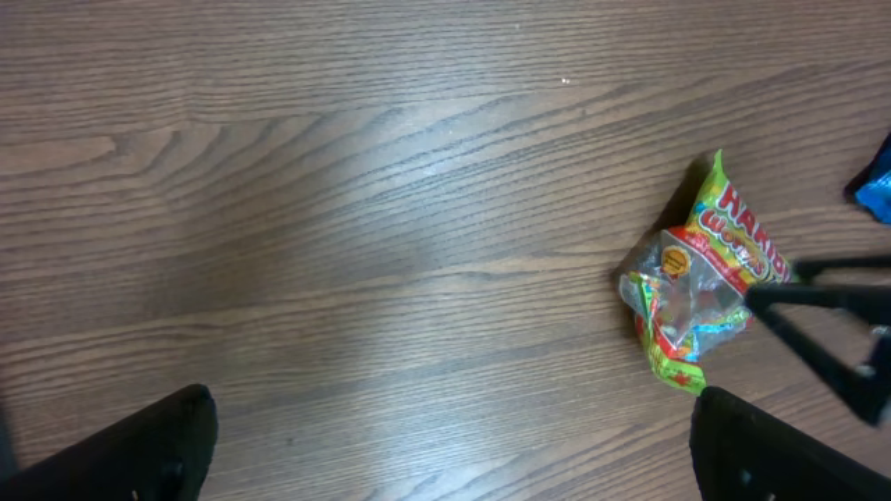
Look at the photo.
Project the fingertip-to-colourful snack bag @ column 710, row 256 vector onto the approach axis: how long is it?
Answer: Around 22.4 cm
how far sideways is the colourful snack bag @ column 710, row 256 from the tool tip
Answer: Right: 19.3 cm
